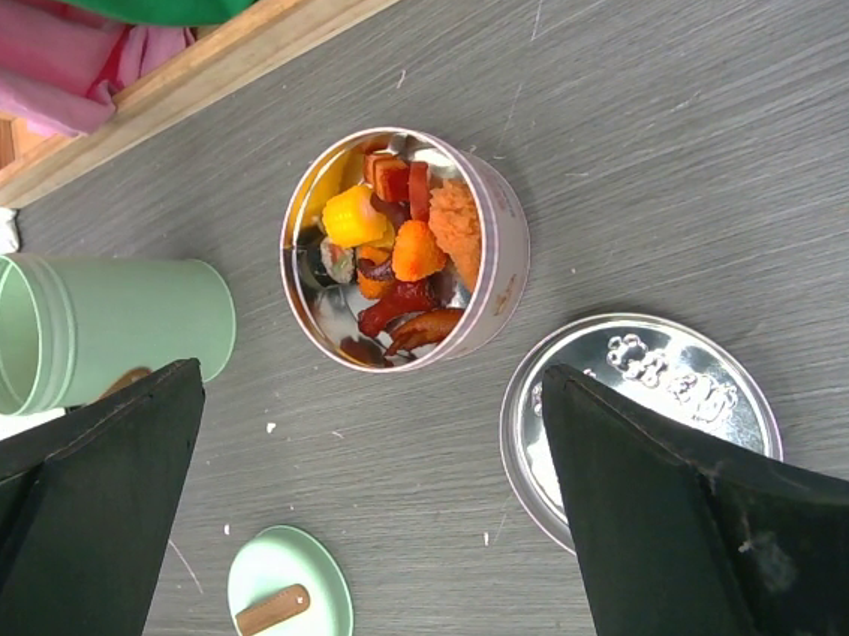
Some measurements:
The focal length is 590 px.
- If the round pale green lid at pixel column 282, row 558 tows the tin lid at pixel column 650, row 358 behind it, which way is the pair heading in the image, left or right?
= left
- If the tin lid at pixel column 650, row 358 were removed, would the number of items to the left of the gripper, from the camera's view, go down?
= no
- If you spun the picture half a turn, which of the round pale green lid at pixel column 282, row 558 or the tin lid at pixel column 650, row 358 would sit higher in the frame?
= the round pale green lid
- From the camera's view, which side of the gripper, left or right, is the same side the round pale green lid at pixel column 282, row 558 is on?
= left
